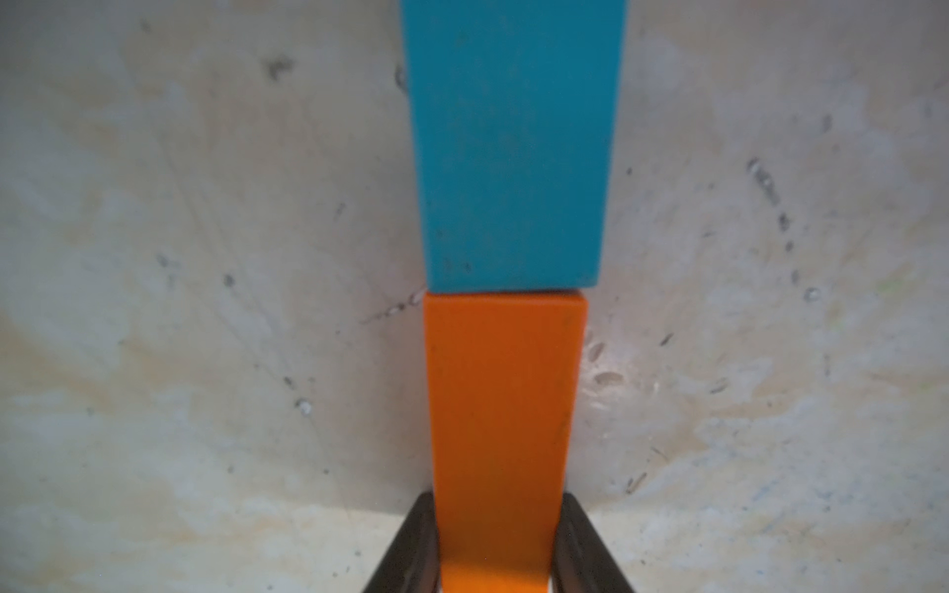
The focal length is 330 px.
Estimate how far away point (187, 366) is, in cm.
7.3
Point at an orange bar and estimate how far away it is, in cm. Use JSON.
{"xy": [498, 538], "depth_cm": 7.8}
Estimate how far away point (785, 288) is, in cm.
6.9
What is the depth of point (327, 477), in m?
0.087
